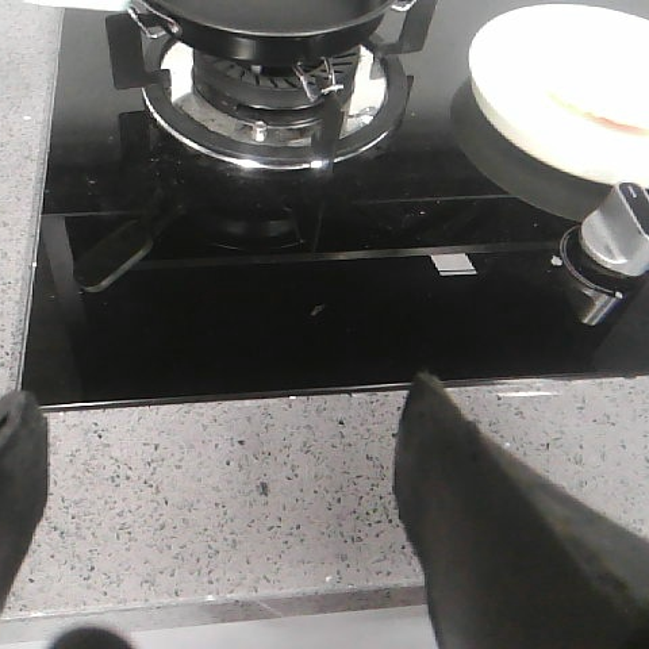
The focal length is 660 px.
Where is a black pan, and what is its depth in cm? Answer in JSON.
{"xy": [262, 33], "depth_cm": 34.3}
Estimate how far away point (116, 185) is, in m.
0.397
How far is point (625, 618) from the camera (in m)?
0.064
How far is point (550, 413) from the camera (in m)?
0.319
